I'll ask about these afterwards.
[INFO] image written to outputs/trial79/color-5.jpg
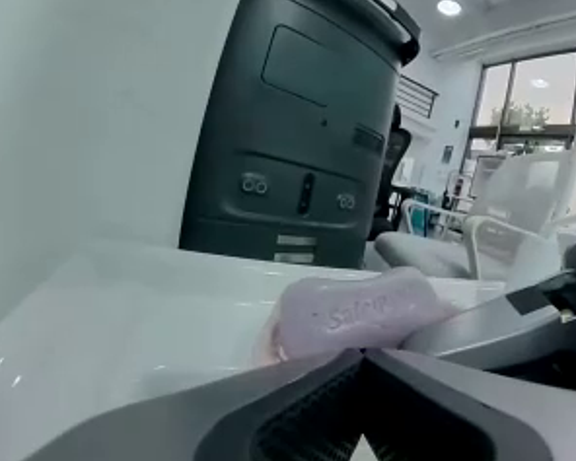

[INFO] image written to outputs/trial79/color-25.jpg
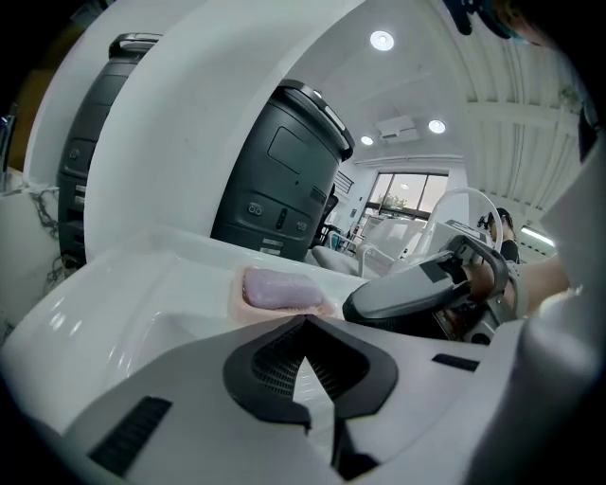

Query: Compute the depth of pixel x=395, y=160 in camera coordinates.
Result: I'd say 480 cm.
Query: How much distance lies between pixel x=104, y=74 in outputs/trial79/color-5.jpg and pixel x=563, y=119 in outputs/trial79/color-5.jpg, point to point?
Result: Straight line: 604 cm.
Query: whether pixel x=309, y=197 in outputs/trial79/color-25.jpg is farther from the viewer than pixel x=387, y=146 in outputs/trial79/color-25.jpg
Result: no
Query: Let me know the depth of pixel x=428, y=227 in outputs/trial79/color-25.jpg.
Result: Estimated at 26 cm.
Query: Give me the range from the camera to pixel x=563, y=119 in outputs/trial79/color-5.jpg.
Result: I'd say 342 cm.
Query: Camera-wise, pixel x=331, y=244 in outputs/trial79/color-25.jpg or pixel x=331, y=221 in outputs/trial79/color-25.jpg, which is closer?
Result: Pixel x=331, y=244 in outputs/trial79/color-25.jpg, I think.
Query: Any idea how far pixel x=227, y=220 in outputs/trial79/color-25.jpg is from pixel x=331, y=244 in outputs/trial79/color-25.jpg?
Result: Somewhere around 96 cm.
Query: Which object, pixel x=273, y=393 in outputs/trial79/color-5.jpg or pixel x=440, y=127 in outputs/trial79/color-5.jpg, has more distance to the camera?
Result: It's pixel x=440, y=127 in outputs/trial79/color-5.jpg.
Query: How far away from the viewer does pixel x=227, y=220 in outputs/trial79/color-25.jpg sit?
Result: Roughly 44 cm from the viewpoint.
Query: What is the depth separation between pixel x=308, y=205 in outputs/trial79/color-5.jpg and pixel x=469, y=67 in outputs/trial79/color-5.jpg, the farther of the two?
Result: 468 cm, approximately.
